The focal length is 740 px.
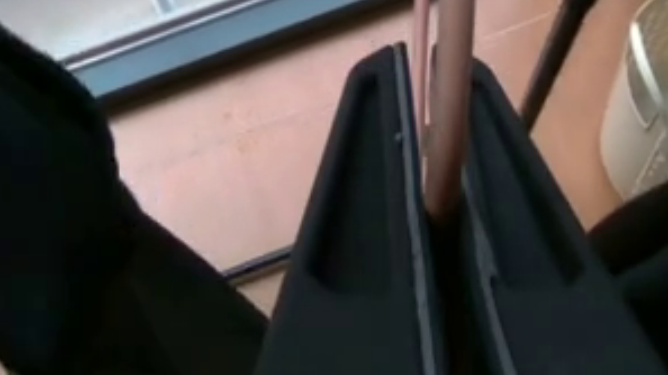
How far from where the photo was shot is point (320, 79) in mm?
1321

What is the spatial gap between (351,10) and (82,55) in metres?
0.503

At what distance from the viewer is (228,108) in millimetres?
1311

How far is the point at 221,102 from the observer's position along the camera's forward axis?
51.79 inches

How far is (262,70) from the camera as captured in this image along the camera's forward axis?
133.4cm

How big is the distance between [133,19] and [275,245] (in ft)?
1.696

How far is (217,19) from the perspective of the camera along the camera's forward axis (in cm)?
135.0

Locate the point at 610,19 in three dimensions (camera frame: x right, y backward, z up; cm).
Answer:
(52.5, -133.1, 31.9)

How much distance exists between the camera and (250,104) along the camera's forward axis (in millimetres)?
1310

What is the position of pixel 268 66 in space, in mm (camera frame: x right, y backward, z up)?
(-118, -1337, 226)

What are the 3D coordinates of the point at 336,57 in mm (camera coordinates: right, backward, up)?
(6, -1337, 243)

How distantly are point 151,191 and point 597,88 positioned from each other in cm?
80.2

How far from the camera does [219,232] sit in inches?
48.33

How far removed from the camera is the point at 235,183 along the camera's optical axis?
1257mm

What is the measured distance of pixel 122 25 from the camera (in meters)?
1.360
